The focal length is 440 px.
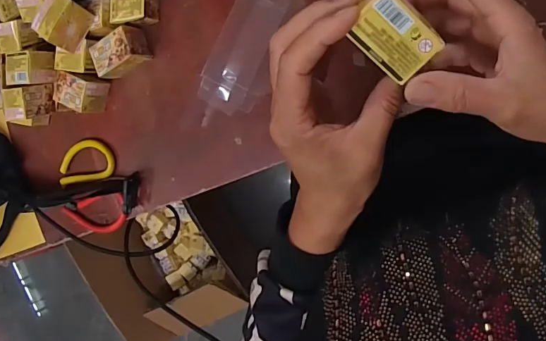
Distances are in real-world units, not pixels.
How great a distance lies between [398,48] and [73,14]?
0.317m

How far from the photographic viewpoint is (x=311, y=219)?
0.990 ft

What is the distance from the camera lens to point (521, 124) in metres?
0.215

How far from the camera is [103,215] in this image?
50.4 centimetres

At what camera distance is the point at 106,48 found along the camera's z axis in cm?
40.7

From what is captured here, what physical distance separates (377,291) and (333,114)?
0.438ft

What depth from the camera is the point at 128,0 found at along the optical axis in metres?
0.404

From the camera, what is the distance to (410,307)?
246 millimetres

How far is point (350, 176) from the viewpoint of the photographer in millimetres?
268

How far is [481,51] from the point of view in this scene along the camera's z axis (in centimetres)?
26.4

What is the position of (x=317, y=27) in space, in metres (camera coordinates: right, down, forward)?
(0.022, -0.074, 0.217)

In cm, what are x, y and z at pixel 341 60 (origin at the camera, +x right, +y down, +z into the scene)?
(4.8, -7.8, 29.9)

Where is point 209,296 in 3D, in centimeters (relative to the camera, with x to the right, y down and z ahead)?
(-15.2, 27.9, 93.3)

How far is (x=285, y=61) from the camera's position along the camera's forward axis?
9.03 inches
